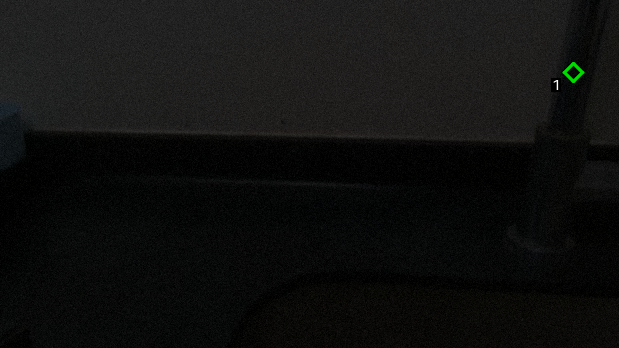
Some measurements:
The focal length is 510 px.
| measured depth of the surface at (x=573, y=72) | 34.6 centimetres |
